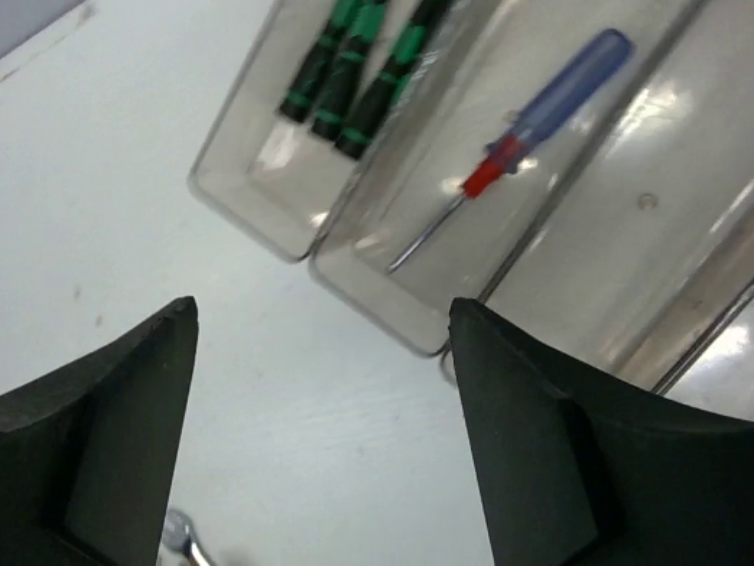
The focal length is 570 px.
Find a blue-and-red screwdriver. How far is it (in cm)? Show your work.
Position in the image: (607, 52)
Endpoints: (388, 271), (623, 36)
Size in the image = sqrt((623 - 388)^2 + (271 - 36)^2) = 332 px
Real size ≈ 16.9 cm
Depth = focal length * real size / size in the image = 570 * 16.9 / 332 = 29.0 cm
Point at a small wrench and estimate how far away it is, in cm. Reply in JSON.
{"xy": [178, 537], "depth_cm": 40.7}
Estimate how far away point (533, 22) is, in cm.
29.1
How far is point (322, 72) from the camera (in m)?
0.32
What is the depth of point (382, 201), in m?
0.33
